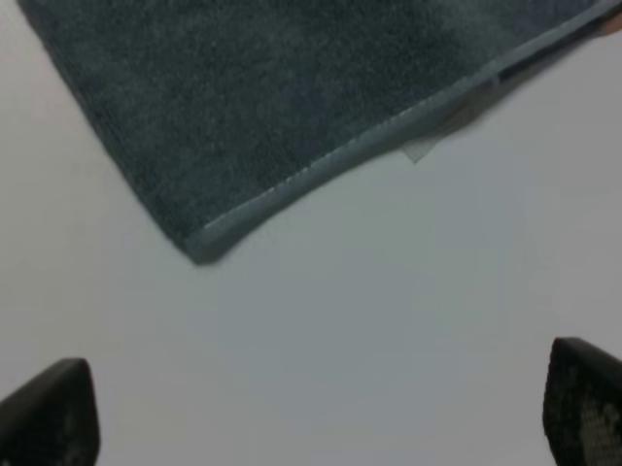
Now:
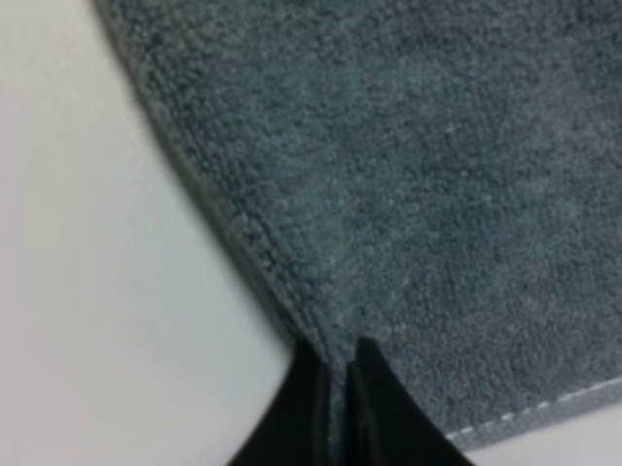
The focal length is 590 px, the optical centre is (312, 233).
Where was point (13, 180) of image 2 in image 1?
[1, 97]
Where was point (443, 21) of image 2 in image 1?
out of view
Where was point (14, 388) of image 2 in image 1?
[17, 198]
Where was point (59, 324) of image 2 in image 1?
[35, 164]
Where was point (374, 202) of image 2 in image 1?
[181, 80]
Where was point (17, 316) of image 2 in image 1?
[13, 162]
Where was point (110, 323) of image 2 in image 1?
[60, 161]
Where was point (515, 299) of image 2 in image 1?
[263, 117]
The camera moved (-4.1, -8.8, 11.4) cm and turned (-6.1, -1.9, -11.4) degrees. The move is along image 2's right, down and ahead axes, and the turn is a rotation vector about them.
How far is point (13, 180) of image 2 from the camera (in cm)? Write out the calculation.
Same point in image 1: (1, 97)
Lens distortion: small
With the camera's turn undone = (1, 97) rotated by (6.1, 1.9, 11.4) degrees = (54, -27)
Parallax in y = -27 − 180 = -207 px
Pixels from centre = -27 − 233 = -260 px
Depth = (focal length × move down − pixels from centre × move ahead) / parallax = (590 × (-8.8) − (-260) × 11.4) / (-207) = (-5192 − (-2964)) / (-207) = -2228 / (-207) = 10.8 cm
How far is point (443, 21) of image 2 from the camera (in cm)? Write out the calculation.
Same point in image 1: out of view, so can't triangulate
Depth by eye ≈ 11.6 cm
